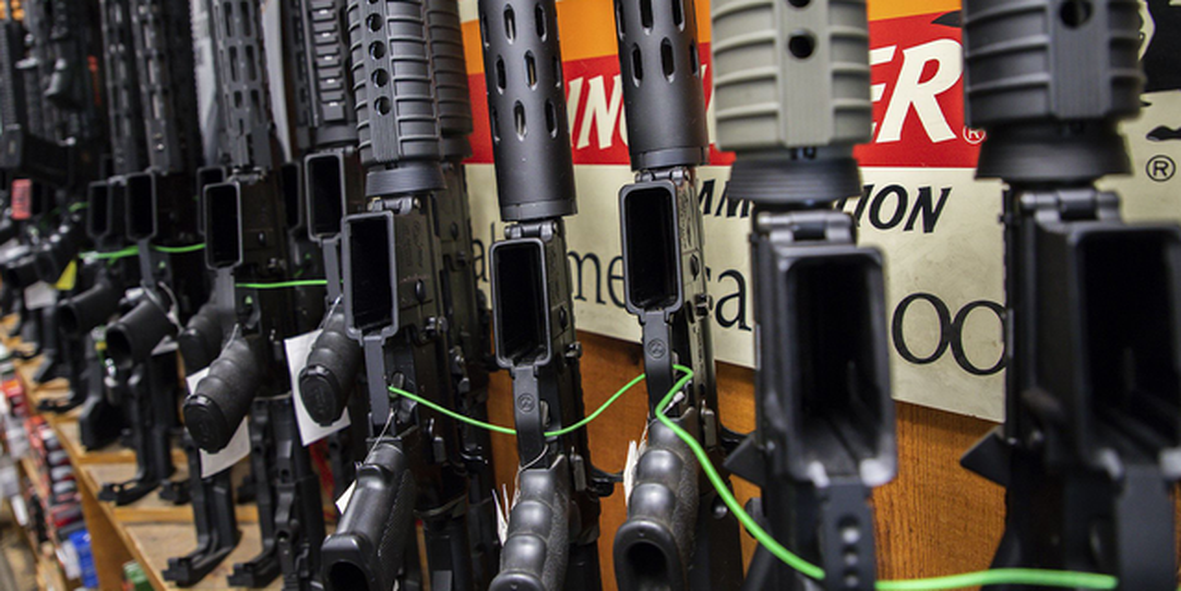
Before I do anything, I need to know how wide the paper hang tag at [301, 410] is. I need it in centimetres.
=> 4.3 centimetres
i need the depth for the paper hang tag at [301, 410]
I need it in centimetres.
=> 69.9 centimetres
